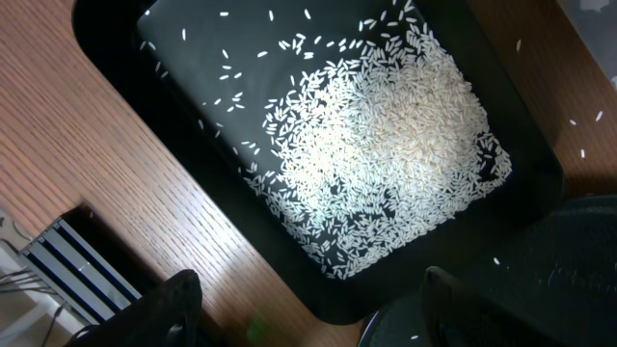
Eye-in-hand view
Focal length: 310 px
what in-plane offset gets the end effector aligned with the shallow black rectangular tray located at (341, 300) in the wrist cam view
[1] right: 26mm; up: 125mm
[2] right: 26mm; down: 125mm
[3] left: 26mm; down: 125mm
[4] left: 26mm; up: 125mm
[2]
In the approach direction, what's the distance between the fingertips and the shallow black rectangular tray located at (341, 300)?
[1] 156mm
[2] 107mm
[2]
